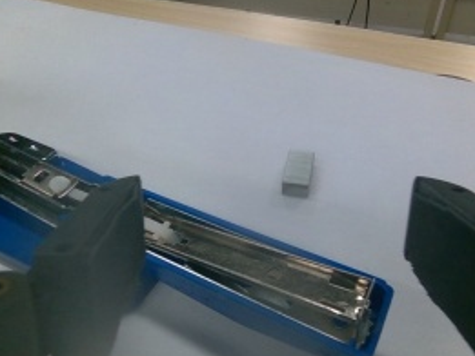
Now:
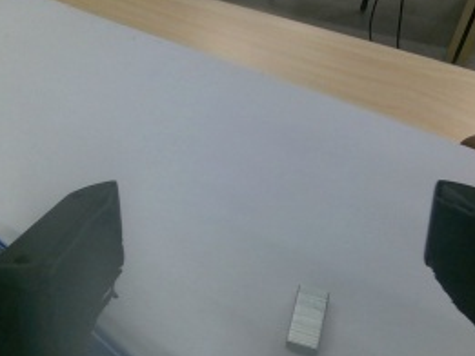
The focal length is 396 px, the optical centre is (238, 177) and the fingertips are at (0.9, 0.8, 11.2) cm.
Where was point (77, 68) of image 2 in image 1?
[87, 44]
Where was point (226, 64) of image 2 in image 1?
[218, 34]
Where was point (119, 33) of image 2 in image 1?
[122, 21]
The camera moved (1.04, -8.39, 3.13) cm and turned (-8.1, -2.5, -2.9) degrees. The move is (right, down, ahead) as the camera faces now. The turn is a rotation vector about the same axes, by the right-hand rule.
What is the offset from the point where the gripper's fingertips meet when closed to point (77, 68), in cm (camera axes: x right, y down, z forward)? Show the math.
Match in image 1: (87, 44)
Lens distortion: small
Without the rotation = (87, 44) rotated by (8.1, 2.5, 2.9) degrees = (107, -27)
Parallax in y = -27 − 68 = -95 px
Pixels from centre = -27 − 177 = -204 px
Depth = (focal length × move down − pixels from centre × move ahead) / parallax = (396 × (-8.39) − (-204) × 3.13) / (-95) = (-3322.44 − (-638.52)) / (-95) = -2683.92 / (-95) = 28.3 cm
Right of the camera = (x − centre x) × depth / focal length = (77 − 238) × 28.3 / 396 = -11.5 cm
Down from the camera = (y − centre y) × depth / focal length = (68 − 177) × 28.3 / 396 = -7.8 cm
From the fingertips = (right, down, depth) − fingertips = (-11.5, -7.8, 28.3) − (0.9, 0.8, 11.2) = (-12.4, -8.6, 17.1) cm
If I closed now, would that point be between the fingertips? no
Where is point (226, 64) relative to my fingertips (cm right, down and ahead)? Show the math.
Match in image 1: (218, 34)
Lens distortion: small
Without the rotation = (218, 34) rotated by (8.1, 2.5, 2.9) degrees = (244, -33)
Parallax in y = -33 − 64 = -97 px
Pixels from centre = -33 − 177 = -210 px
Depth = (focal length × move down − pixels from centre × move ahead) / parallax = (396 × (-8.39) − (-210) × 3.13) / (-97) = (-3322.44 − (-657.3)) / (-97) = -2665.14 / (-97) = 27.5 cm
Right of the camera = (x − centre x) × depth / focal length = (226 − 238) × 27.5 / 396 = -0.8 cm
Down from the camera = (y − centre y) × depth / focal length = (64 − 177) × 27.5 / 396 = -7.8 cm
From the fingertips = (right, down, depth) − fingertips = (-0.8, -7.8, 27.5) − (0.9, 0.8, 11.2) = (-1.7, -8.6, 16.3) cm
If I closed now, would that point be between the fingertips? no
